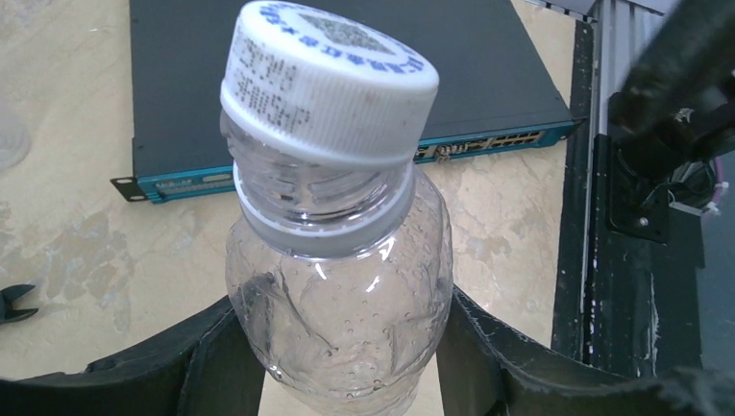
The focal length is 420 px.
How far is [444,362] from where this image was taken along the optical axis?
11.6 cm

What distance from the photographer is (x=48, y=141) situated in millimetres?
406

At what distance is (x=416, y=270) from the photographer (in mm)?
88

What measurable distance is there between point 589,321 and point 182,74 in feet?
1.53

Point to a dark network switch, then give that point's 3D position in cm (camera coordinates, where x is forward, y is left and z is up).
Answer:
[462,71], at (46.3, -10.6, 15.2)

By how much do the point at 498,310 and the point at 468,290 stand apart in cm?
3.4

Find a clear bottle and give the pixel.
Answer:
(342, 292)

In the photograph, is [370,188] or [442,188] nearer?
[370,188]

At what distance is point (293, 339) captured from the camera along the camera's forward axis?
91 mm

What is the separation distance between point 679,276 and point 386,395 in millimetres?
455

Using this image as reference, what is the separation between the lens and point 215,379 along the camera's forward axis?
0.09 m

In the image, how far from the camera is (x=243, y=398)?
0.354 ft

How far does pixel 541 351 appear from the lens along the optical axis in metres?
0.08

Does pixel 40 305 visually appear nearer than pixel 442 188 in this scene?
Yes

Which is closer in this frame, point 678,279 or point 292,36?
point 292,36

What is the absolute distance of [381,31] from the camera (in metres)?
0.47

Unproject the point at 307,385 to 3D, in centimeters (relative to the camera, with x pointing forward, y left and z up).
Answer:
(9.9, 1.4, -4.3)

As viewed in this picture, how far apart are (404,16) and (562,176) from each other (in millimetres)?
260

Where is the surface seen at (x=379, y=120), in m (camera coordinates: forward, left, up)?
(0.053, -0.001, 0.011)
